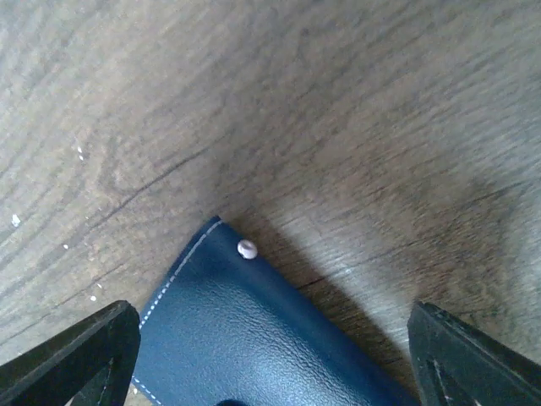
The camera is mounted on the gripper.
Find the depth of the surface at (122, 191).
~133 mm

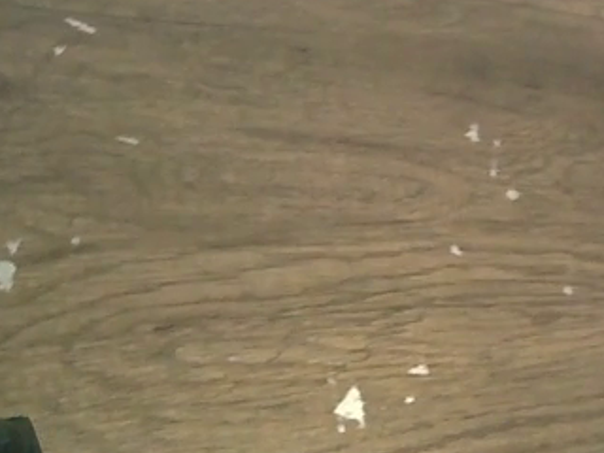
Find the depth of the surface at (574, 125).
~488 mm

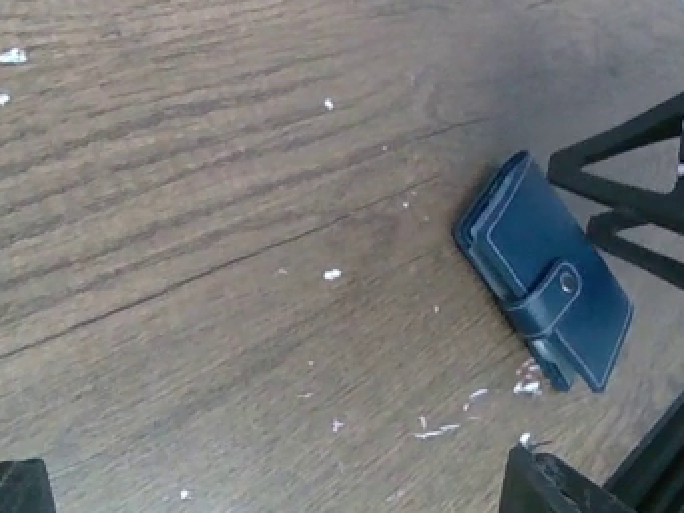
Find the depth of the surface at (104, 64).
~273 mm

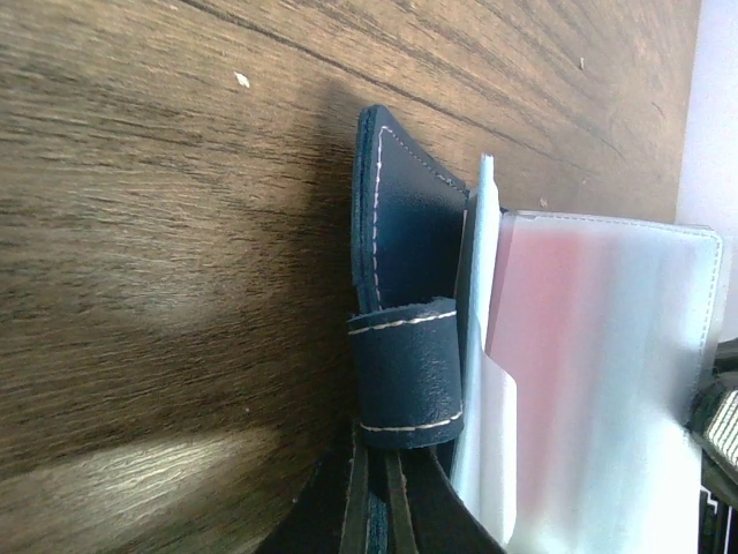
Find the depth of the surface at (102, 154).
~61 mm

